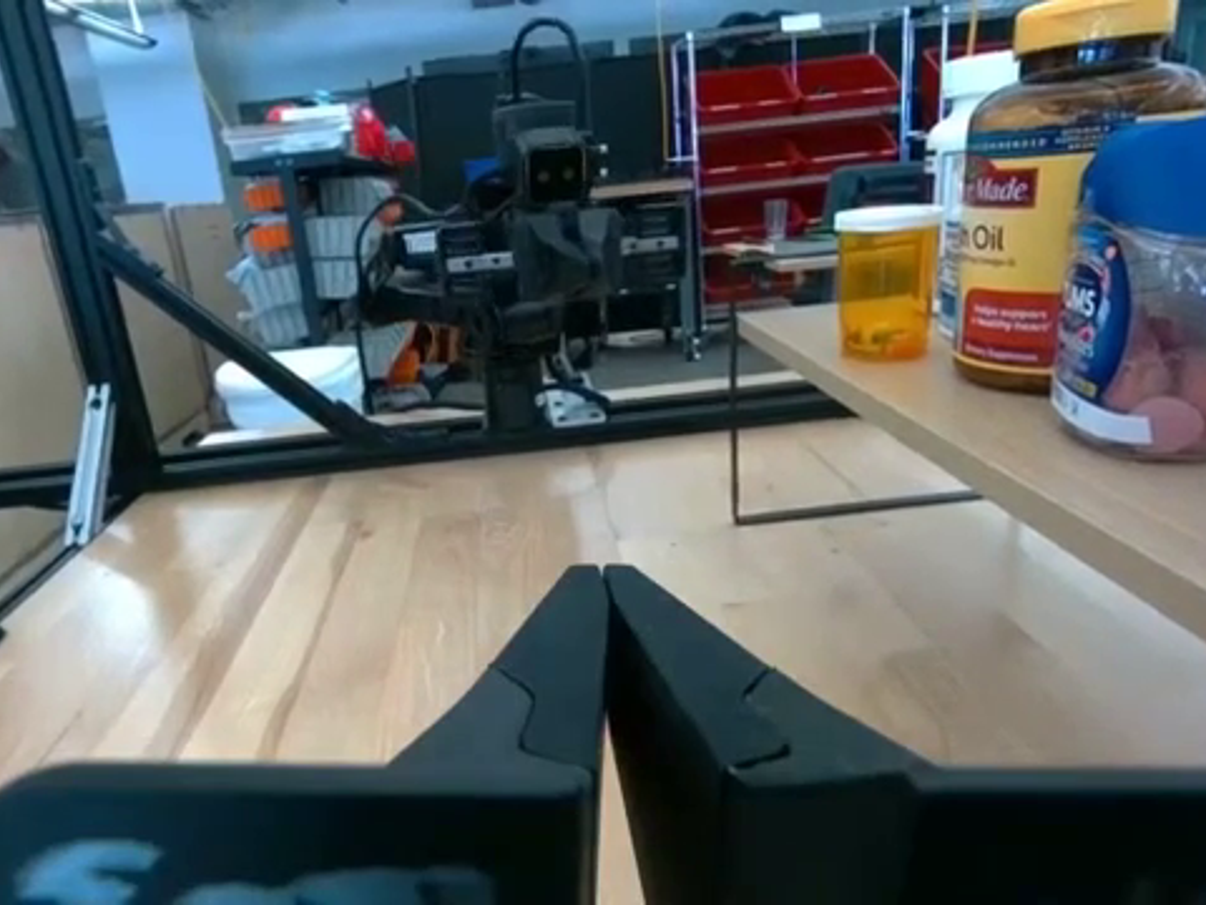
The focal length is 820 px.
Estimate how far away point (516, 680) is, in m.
0.072
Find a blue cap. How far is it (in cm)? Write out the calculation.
Position in the image: (1182, 177)
Opposite edges: (1183, 121), (1183, 235)
Apparent span = 235 − 121 = 114 px
Real span ≈ 3.0 cm
Distance = focal length × real span ÷ apparent span = 820 × 3.0 ÷ 114 = 21.6 cm
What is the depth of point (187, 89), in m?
4.048
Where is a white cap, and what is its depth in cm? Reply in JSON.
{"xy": [893, 217], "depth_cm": 35.1}
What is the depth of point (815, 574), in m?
0.487
